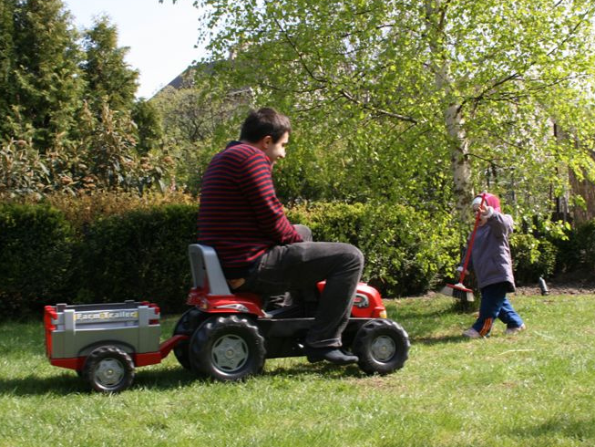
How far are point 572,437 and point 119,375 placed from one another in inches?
114

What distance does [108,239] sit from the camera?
10096mm

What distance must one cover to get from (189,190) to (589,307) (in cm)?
800

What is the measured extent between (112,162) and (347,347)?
9140 millimetres

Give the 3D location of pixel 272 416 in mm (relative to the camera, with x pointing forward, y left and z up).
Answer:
(4606, 135, -1073)

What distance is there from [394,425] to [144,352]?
202 cm

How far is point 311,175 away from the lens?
34.2 ft

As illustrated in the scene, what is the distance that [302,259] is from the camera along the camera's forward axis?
18.0ft

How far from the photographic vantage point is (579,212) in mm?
14262

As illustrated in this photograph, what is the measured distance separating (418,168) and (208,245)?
3847 mm

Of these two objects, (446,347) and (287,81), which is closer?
(446,347)

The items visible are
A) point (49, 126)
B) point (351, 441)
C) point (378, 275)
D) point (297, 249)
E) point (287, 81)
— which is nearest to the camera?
point (351, 441)

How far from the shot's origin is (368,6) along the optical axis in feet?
29.6

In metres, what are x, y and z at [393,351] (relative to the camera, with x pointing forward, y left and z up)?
(5.97, -0.70, -0.93)

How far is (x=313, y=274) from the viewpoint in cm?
556

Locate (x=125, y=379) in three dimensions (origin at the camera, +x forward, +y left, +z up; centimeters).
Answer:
(542, 111, -101)

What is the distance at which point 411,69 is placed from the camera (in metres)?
8.53

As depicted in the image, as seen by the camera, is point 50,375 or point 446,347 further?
point 446,347

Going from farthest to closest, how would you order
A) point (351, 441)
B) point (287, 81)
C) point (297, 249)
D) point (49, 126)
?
point (49, 126) → point (287, 81) → point (297, 249) → point (351, 441)

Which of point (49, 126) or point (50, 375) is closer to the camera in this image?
point (50, 375)

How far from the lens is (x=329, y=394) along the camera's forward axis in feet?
17.1

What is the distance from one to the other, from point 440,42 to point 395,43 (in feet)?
1.59

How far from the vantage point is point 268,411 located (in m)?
4.71
